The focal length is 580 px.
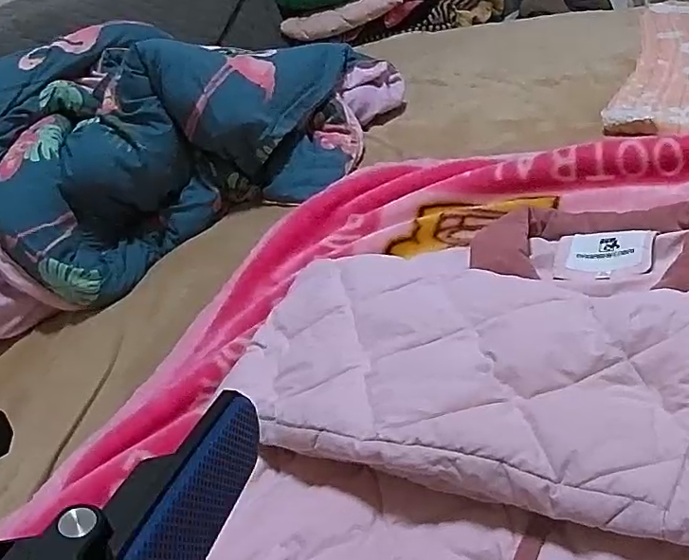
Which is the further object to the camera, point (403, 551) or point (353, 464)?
point (353, 464)

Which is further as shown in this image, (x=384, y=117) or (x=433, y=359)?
(x=384, y=117)

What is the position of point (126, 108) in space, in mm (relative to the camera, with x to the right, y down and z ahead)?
(-376, -271, 897)

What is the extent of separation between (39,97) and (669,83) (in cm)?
110.4

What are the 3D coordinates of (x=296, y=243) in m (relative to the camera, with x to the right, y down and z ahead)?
(-0.062, -0.044, 0.735)

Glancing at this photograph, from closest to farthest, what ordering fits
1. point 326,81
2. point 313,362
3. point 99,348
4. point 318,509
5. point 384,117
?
point 318,509 → point 313,362 → point 99,348 → point 326,81 → point 384,117

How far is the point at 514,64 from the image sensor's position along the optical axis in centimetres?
117.1

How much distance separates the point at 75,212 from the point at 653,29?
1250mm

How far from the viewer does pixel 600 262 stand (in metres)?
0.459

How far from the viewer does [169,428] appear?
521 mm

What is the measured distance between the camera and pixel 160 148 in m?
0.900

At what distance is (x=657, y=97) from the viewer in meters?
0.770

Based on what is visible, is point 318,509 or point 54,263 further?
point 54,263

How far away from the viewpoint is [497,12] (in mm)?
2254

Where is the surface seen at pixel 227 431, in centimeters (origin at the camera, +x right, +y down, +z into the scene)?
(-2.3, 2.9, 10.8)

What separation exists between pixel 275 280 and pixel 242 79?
1.301ft

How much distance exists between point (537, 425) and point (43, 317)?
0.889m

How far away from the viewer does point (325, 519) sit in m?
0.347

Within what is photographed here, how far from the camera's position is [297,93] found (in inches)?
37.67

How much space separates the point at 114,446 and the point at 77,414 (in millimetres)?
165

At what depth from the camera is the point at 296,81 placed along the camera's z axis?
0.968 m

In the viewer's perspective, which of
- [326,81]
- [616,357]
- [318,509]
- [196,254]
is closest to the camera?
[616,357]

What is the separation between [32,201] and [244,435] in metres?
0.875
